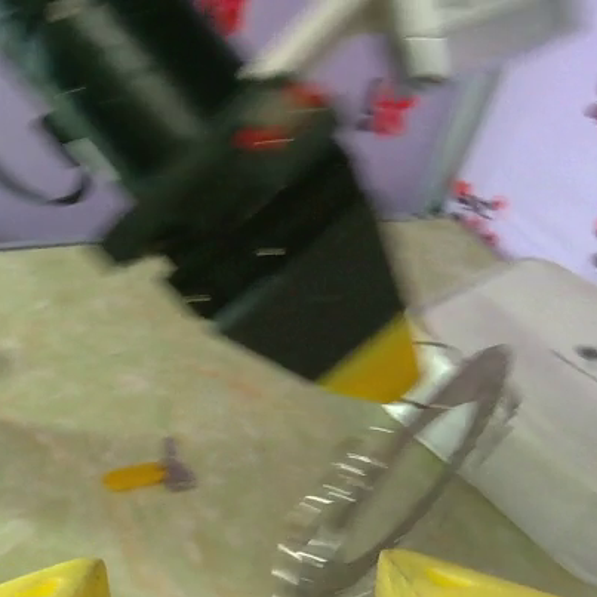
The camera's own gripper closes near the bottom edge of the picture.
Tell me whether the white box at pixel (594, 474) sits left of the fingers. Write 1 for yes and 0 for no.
0
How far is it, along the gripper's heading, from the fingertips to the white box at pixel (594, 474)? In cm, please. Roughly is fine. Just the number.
26
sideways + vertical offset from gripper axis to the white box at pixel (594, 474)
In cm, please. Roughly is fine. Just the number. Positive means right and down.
(25, 17)
